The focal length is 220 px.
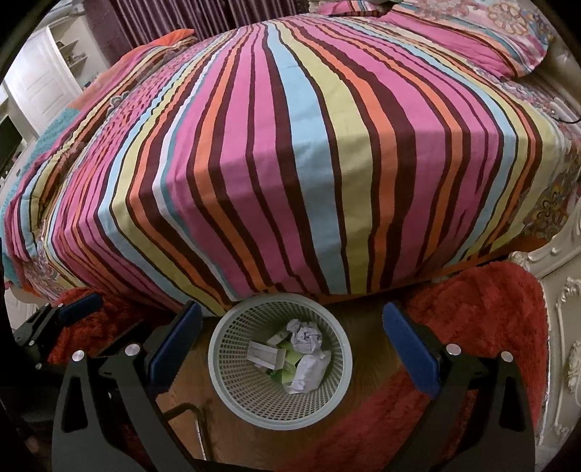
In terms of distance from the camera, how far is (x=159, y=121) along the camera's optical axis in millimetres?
231

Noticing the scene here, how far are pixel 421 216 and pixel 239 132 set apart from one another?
0.221 meters

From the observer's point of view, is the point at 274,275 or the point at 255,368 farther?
the point at 255,368

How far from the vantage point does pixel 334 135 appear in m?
0.163

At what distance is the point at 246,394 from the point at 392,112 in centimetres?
50.9

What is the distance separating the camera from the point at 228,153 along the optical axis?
0.575 ft

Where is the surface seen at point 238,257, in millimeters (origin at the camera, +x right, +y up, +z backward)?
(-72, -22, -279)

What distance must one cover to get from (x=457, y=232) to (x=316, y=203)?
235 millimetres

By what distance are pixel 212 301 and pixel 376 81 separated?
0.432 meters

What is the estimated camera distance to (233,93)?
21.7 cm

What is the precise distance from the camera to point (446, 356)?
0.205 ft

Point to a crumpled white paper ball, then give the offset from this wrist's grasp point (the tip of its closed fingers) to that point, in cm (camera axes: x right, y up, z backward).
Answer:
(306,336), offset (2.7, -17.7, -33.6)

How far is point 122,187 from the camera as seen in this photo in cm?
19.4

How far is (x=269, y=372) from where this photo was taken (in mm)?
475

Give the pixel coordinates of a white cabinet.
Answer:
(40, 76)

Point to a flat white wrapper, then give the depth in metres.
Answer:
(310,372), 0.439 metres

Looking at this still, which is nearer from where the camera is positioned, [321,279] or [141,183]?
[141,183]

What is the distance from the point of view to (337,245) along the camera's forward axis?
10.74 inches

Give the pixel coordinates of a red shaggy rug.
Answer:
(490, 327)

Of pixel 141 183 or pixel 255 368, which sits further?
pixel 255 368

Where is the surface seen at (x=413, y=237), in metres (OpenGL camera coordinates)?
(0.163, 0.004, -0.272)
